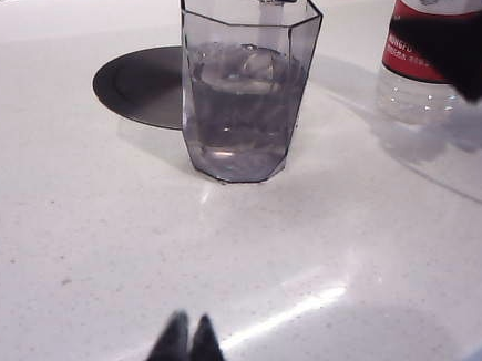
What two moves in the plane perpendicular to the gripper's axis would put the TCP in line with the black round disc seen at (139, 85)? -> The gripper should go 7.8 centimetres left and 8.8 centimetres down.
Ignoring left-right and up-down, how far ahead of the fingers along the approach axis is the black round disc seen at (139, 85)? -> 31.5 centimetres or so.
